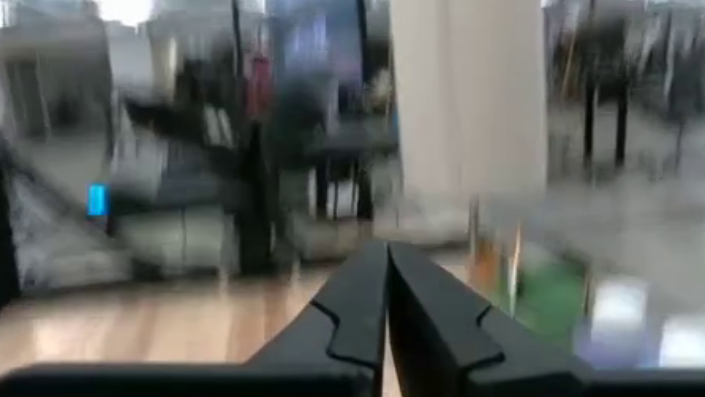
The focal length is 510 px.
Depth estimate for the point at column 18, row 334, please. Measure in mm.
660 mm
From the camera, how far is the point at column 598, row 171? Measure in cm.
487.2 cm
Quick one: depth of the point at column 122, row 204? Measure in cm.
110.6 cm
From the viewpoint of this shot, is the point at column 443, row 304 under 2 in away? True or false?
False
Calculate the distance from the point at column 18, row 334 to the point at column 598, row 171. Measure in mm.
5045 mm
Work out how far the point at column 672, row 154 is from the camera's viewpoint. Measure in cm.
453.9 cm
